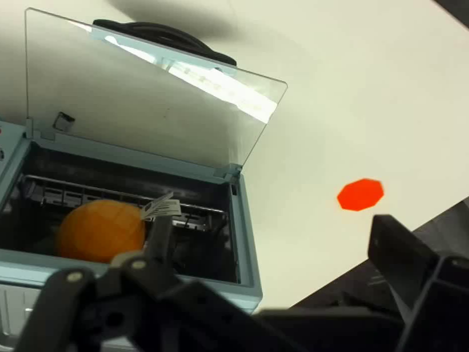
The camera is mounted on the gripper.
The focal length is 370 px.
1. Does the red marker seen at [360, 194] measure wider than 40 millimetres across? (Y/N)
Y
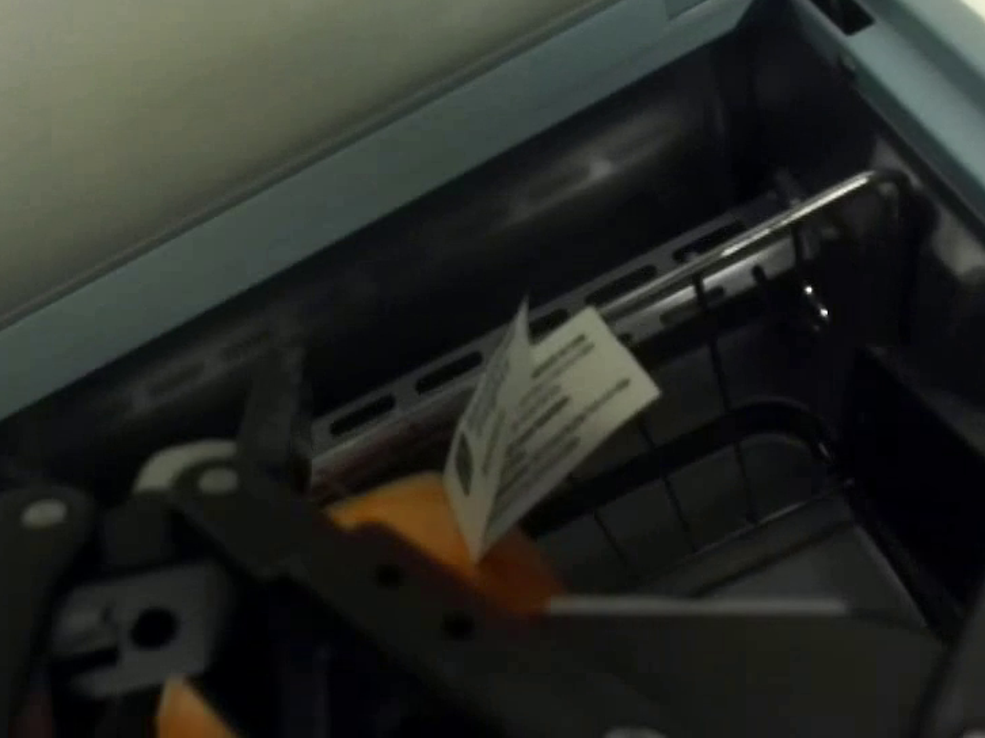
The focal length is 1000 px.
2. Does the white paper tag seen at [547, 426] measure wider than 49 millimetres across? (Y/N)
N
